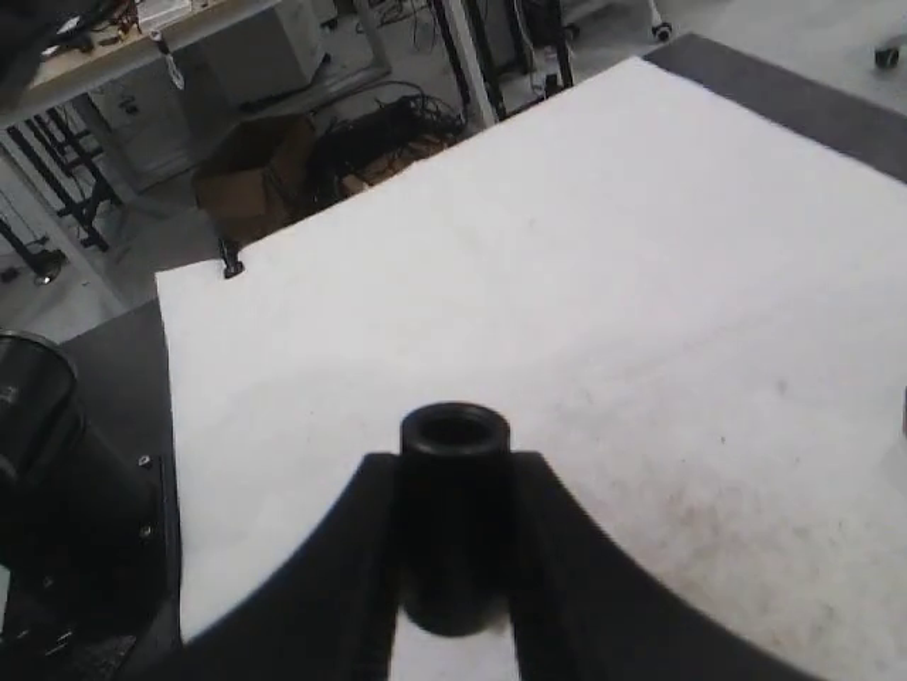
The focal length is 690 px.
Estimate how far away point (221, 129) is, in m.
2.998
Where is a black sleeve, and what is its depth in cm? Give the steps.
Pixel: (454, 518)
Edge pixels: (457, 402), (457, 636)
Apparent span = 636 - 402 = 234 px
Physical span ≈ 3.7 cm
Distance from the camera = focal length × physical span / apparent span = 690 × 3.7 / 234 = 10.9 cm
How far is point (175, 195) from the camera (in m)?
2.693
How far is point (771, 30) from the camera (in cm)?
216.0
